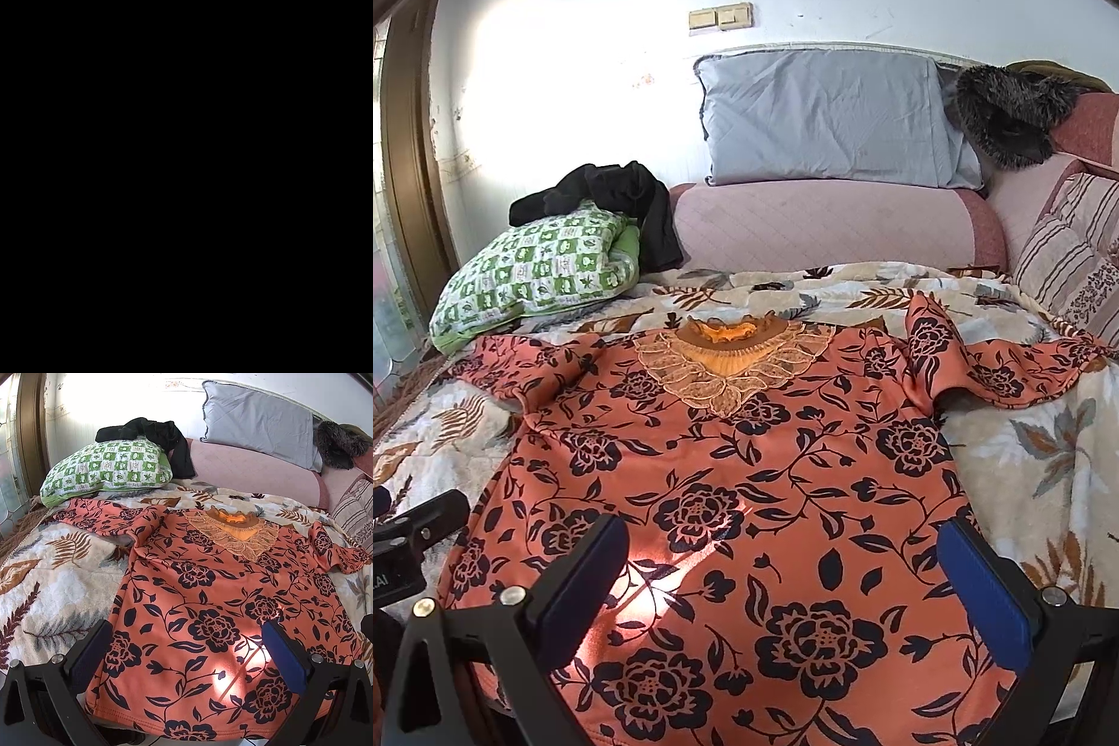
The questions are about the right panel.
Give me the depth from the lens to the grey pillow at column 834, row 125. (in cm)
68.1 cm
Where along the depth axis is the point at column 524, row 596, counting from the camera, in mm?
64 mm
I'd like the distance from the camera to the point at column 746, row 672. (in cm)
17.5 cm
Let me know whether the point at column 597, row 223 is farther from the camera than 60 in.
no
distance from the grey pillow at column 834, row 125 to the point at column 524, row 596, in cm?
89.7 cm
